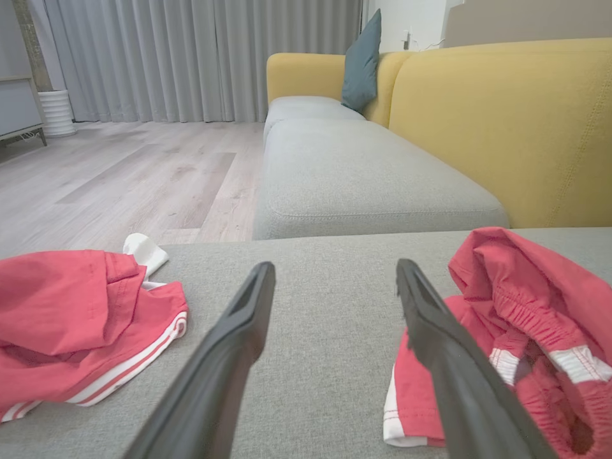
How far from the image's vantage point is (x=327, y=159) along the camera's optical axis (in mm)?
844

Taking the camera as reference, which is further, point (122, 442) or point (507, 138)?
point (507, 138)

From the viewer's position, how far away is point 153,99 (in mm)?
3483

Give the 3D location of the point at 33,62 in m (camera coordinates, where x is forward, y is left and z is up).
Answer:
(2.680, 2.234, 1.370)

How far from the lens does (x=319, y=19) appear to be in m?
3.292

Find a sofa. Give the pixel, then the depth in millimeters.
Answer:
(359, 179), 708 millimeters

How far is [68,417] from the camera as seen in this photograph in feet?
0.722

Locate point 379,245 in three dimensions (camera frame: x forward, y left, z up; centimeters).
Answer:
(42.5, -10.2, -2.2)

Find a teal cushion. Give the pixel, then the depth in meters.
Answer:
(362,60), 1.758 meters

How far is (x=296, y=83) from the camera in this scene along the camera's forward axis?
2.695 m

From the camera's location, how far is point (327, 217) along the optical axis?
61.6 centimetres

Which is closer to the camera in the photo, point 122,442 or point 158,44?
point 122,442

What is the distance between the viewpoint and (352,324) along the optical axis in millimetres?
282

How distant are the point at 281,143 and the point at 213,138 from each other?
6.472 feet

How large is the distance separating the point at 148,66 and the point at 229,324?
399.9 centimetres

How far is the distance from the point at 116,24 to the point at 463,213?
152.44 inches

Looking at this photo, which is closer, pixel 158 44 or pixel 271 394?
pixel 271 394

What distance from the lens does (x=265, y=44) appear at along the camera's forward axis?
3.356 meters

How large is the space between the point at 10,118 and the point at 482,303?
3028 mm
